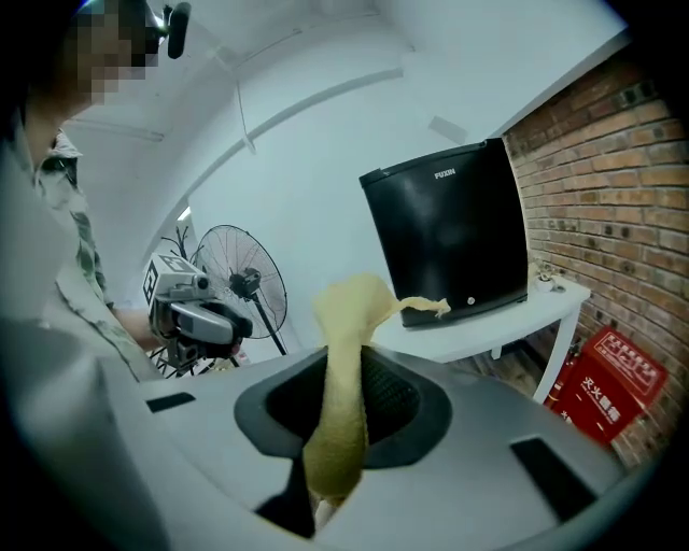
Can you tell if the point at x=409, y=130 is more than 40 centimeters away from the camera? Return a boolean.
true
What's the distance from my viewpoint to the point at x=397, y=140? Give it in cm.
82.4 centimeters
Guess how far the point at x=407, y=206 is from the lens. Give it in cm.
37.7 centimeters
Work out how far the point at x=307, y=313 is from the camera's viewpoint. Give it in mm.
1247 millimeters
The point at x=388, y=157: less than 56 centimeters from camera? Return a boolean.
false
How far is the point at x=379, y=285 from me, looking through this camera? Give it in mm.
126 millimeters
